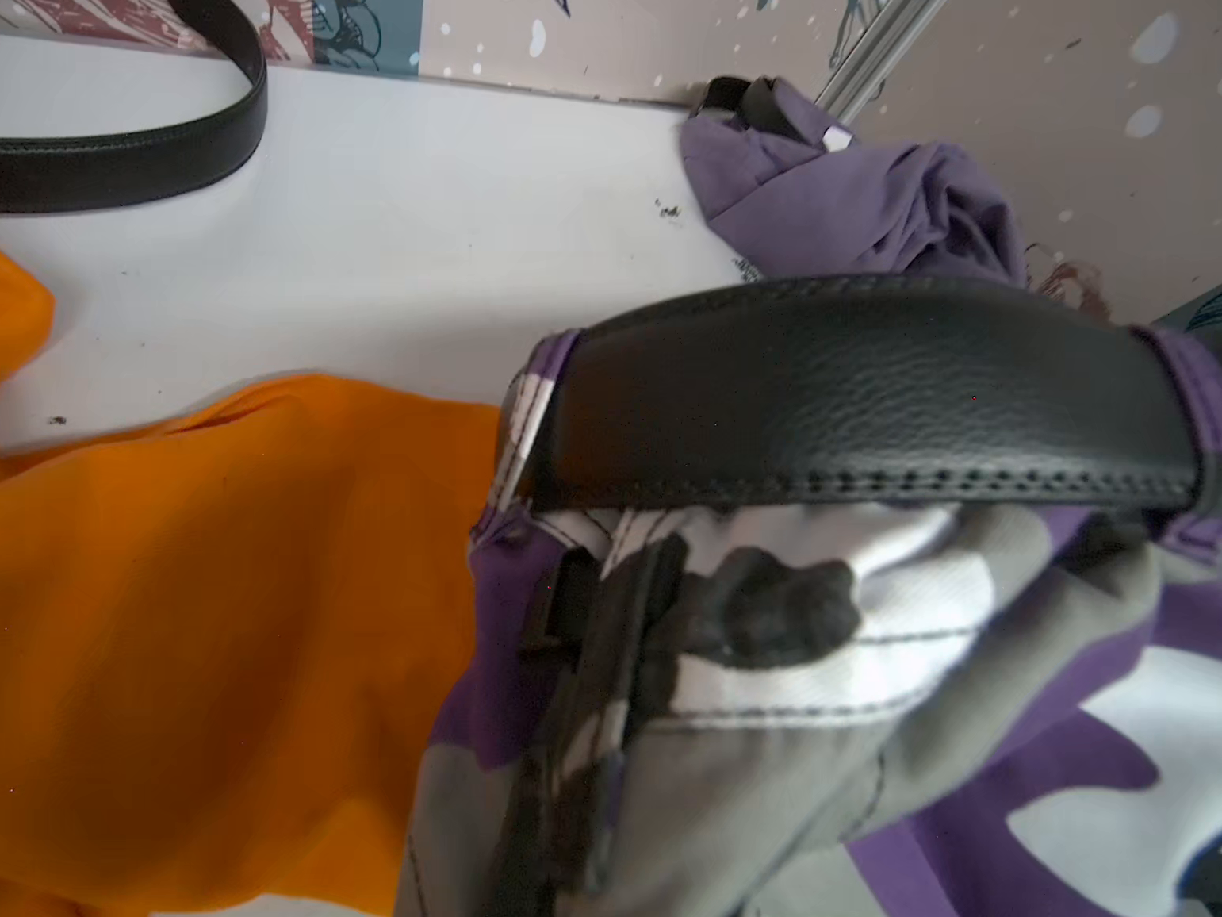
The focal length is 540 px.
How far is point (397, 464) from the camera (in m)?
0.282
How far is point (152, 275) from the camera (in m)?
0.287
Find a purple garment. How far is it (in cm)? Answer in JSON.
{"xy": [867, 209], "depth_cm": 45.7}
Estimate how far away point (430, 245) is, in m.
0.371
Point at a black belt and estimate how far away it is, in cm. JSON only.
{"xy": [898, 388], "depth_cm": 6.7}
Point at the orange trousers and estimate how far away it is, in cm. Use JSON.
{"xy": [137, 642], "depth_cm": 18.1}
